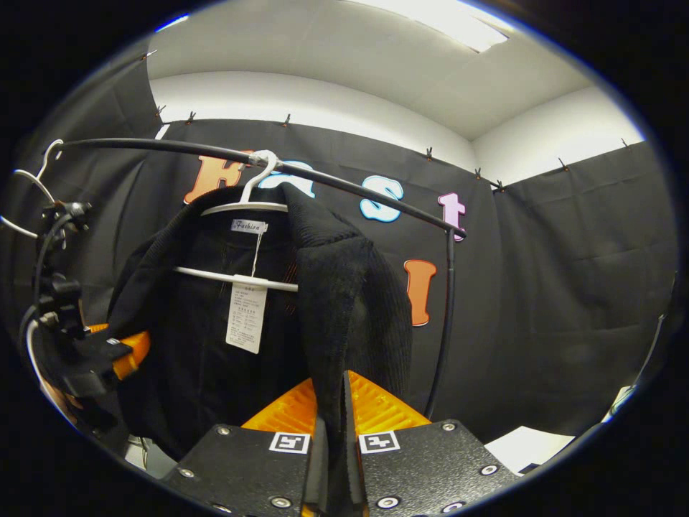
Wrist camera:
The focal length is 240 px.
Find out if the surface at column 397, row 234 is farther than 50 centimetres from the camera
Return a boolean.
True

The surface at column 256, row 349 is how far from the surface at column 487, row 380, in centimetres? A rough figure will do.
135 centimetres

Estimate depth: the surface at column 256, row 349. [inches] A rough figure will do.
9 inches

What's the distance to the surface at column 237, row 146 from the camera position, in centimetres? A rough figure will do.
88 centimetres

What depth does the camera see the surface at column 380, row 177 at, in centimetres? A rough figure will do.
101 centimetres

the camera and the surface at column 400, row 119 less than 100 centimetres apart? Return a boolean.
False

